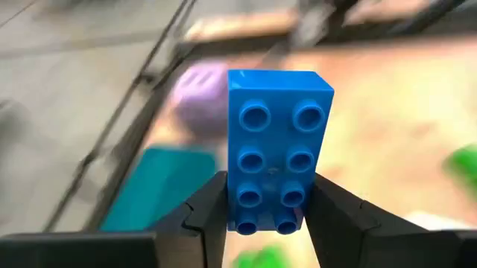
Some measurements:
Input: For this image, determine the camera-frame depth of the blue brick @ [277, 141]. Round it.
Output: about 0.08 metres
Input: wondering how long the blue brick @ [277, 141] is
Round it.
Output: about 0.06 metres
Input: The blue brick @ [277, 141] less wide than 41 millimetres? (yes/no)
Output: yes
